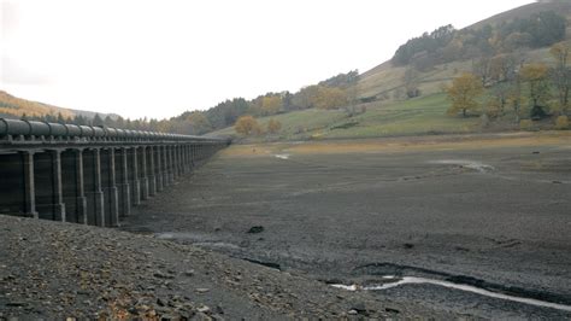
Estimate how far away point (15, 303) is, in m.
8.77
